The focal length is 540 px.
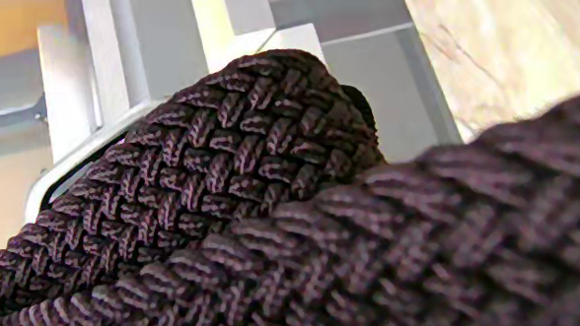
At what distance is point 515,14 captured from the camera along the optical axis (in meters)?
0.326

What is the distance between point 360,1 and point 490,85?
0.169m

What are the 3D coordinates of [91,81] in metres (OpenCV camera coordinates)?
(-0.178, -0.074, 0.463)

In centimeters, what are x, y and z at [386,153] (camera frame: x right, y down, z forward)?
(7.5, -0.7, 45.8)

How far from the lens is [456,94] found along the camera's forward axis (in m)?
0.448

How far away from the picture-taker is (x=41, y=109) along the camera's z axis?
45.1cm

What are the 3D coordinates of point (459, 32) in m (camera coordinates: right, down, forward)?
(0.116, -0.092, 0.411)

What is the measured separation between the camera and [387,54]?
1.615ft

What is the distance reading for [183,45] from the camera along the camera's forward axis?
0.480 m

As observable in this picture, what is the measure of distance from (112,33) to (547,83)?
1.145 feet

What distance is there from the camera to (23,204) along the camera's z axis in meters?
0.421

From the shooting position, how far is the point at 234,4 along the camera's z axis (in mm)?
496

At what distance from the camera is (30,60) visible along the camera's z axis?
1.532 ft

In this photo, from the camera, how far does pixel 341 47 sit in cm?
49.0
